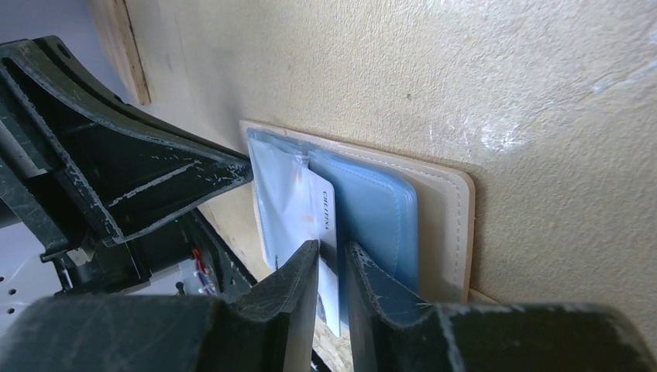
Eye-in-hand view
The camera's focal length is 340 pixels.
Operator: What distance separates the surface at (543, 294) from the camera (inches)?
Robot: Close to 3.5 inches.
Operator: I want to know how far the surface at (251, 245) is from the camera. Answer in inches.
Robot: 11.4 inches from the camera.
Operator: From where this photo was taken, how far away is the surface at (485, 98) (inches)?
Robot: The surface at (485, 98) sits about 3.3 inches away.
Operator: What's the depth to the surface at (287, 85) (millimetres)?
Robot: Roughly 154 millimetres from the viewpoint.
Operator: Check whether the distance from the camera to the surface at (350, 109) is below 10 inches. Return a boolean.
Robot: True
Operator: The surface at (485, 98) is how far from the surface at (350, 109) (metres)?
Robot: I get 0.053 metres.
